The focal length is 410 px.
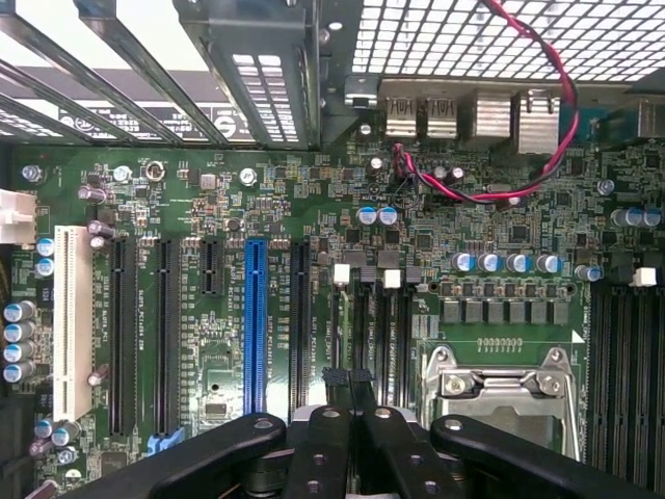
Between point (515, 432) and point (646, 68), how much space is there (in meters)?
0.162

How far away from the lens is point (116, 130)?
0.556ft

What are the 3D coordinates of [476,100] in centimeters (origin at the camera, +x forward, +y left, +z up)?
(16.6, -5.9, 6.3)

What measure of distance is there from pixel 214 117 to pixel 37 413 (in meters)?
0.159

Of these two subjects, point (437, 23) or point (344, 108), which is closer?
point (437, 23)

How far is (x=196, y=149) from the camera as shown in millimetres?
191

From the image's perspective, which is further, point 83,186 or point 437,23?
point 83,186

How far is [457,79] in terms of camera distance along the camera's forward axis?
0.517 ft

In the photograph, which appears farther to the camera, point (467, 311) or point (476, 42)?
point (467, 311)

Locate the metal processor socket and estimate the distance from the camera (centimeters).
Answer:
(499, 385), 19.0 centimeters

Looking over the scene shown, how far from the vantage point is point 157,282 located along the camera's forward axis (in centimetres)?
19.0

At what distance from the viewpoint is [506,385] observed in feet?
0.624

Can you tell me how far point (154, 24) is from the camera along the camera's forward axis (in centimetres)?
8.9

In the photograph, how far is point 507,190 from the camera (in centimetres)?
19.5

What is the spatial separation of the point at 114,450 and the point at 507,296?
0.201m

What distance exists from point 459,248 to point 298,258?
0.251 feet

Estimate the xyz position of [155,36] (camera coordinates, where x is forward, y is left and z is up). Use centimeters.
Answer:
(9.4, 4.1, 5.0)

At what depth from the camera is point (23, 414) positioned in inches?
7.15
